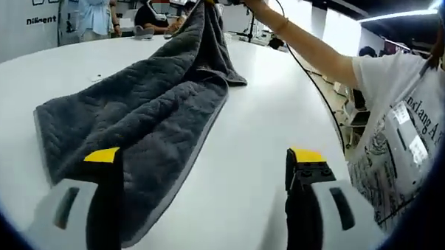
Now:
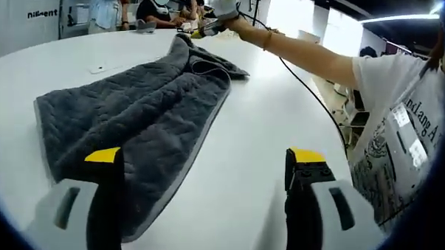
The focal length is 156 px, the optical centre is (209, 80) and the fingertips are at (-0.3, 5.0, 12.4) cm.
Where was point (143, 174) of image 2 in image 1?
[141, 183]
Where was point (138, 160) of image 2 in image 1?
[135, 169]
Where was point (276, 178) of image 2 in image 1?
[276, 184]
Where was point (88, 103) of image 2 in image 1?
[86, 111]
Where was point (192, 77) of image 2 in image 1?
[189, 85]
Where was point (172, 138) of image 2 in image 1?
[168, 147]
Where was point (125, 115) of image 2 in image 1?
[123, 125]
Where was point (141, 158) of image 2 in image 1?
[138, 167]
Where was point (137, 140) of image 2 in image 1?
[134, 150]
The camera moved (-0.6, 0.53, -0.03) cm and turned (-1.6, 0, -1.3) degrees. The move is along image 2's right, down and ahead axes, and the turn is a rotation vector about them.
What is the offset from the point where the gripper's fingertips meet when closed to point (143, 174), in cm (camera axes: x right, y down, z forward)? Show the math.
Same point in image 1: (141, 183)
Lens distortion: too large to triangulate
Estimated depth ~ 12.5 cm
Right of the camera ~ -6.6 cm
Down from the camera ~ 9.5 cm
From the fingertips = (right, down, depth) - fingertips = (-6.6, 9.5, 12.5) - (-0.3, 5.0, 12.4) = (-6.3, 4.5, 0.1) cm
Would closing now pinch that exact spot? no
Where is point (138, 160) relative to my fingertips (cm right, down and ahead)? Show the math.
Same point in image 1: (135, 169)
Lens distortion: too large to triangulate
Estimated depth ~ 13.7 cm
Right of the camera ~ -7.6 cm
Down from the camera ~ 8.5 cm
From the fingertips = (right, down, depth) - fingertips = (-7.6, 8.5, 13.7) - (-0.3, 5.0, 12.4) = (-7.3, 3.5, 1.3) cm
Would closing now pinch that exact spot? no
